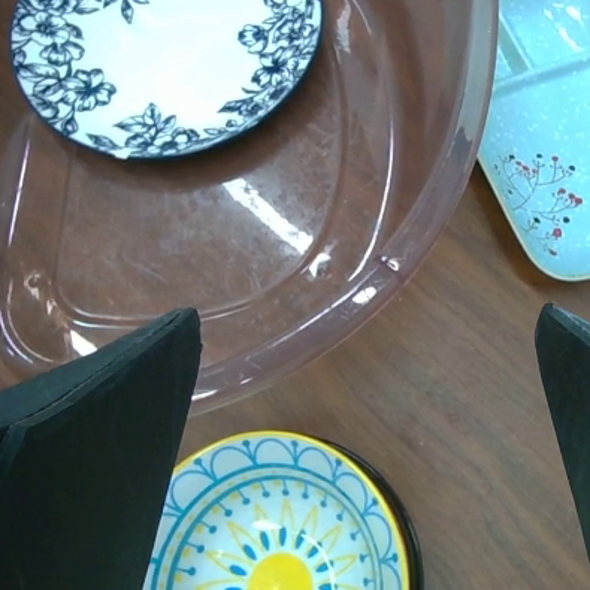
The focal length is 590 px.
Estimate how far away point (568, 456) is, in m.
0.126
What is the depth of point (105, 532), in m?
0.097
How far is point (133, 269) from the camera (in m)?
0.375
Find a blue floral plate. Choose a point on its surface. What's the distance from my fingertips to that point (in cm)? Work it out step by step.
Where the fingertips would meet: pixel (366, 320), depth ≈ 14.9 cm
Blue floral plate: pixel (166, 27), depth ≈ 41.8 cm
Ahead = object depth - fingertip depth = 41.8 - 14.9 = 26.9 cm
Right of the fingertips ≈ -14.6 cm
Down from the fingertips ≈ -17.7 cm
Distance = √(ahead² + right² + down²) = √(26.9² + (-14.6)² + (-17.7)²) = 35.4 cm
